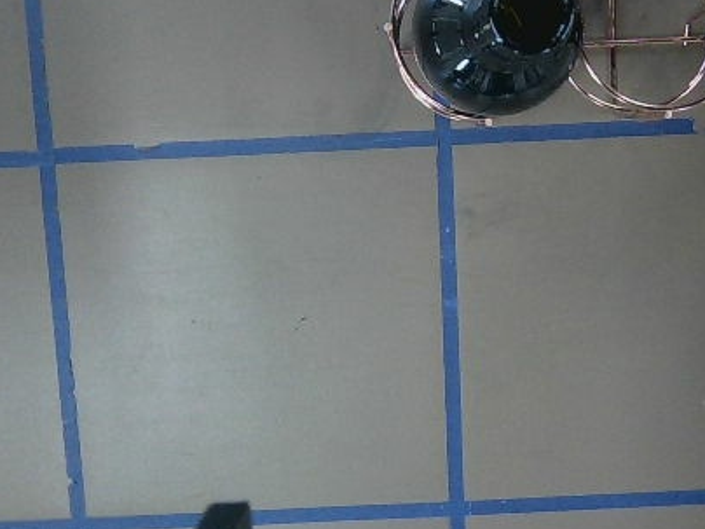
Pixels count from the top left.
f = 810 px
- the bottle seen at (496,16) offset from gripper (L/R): 0.006 m to the right.
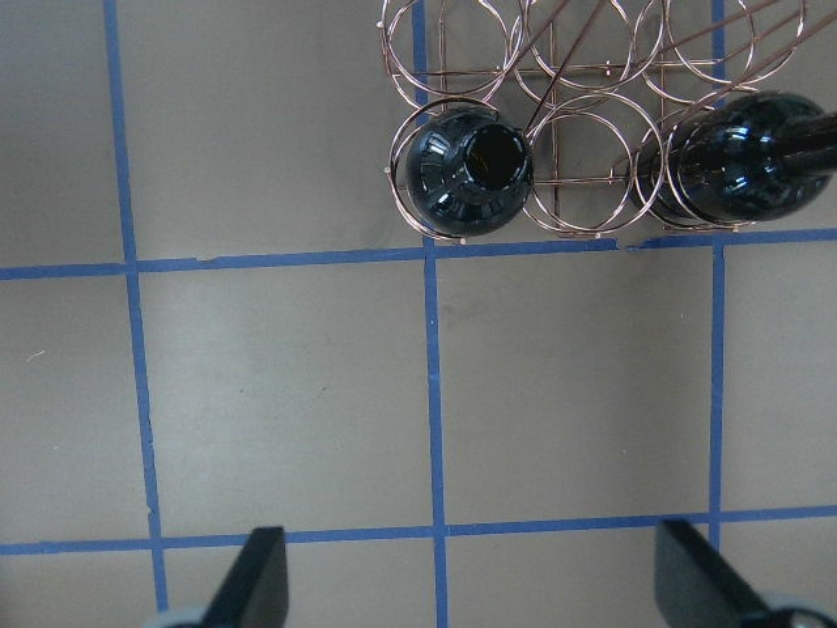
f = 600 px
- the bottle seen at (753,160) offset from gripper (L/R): 0.162 m to the right.
